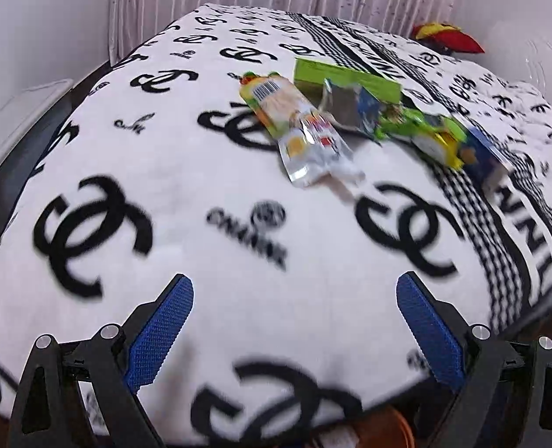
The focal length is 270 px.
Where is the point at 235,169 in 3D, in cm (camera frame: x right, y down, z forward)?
(-3.6, -4.7, 22.9)

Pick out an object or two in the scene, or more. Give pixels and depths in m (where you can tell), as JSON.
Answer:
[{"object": "clear wrapper", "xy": [316, 152]}, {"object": "green packet", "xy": [347, 78]}, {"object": "white logo blanket", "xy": [190, 192], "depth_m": 0.208}, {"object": "grey lidded box", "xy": [1, 139]}, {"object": "yellow pouch", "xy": [276, 105], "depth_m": 0.252}, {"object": "green-yellow wrapper", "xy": [430, 130], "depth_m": 0.263}]

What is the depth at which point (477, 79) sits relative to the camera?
2.628ft

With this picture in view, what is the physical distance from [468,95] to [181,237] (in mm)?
938

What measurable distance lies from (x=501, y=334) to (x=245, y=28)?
944 millimetres

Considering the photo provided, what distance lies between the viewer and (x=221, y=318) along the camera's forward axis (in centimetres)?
16.2

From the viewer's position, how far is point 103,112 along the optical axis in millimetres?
279

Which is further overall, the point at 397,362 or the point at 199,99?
the point at 199,99

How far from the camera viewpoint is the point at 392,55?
2.394ft

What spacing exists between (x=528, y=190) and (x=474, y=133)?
20.0cm

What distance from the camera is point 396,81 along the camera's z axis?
20.76 inches

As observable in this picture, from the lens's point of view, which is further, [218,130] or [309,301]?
[218,130]

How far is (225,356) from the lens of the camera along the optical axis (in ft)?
0.50

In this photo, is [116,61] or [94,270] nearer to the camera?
[94,270]

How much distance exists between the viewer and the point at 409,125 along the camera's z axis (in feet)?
0.94

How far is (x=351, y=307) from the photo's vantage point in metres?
0.18

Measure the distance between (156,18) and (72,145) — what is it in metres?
2.22

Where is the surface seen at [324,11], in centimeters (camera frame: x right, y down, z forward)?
(36.5, -174.0, 168.0)
